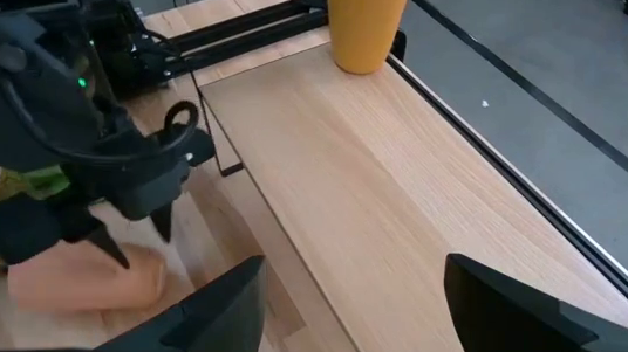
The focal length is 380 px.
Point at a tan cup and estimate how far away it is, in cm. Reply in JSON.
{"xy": [362, 13], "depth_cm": 36.8}
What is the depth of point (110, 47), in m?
0.546
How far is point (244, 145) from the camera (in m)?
0.363
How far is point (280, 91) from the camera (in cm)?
40.5
